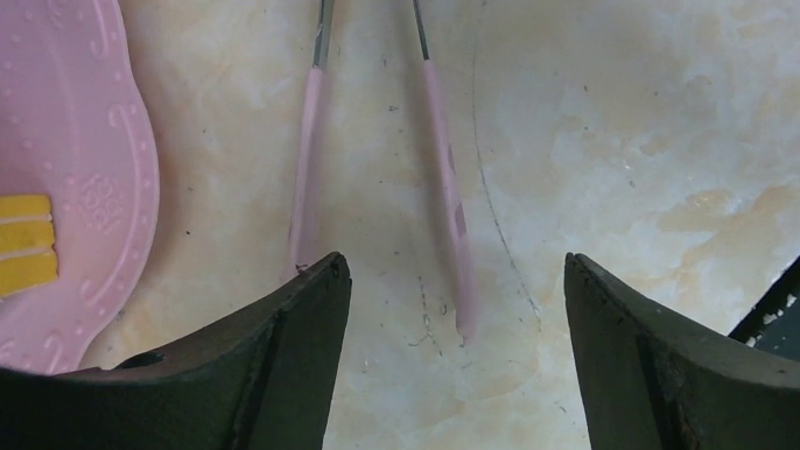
Estimate how far the yellow cake slice sits to the left or right of the gripper tips. No need to be exact.
Answer: Left 15 cm.
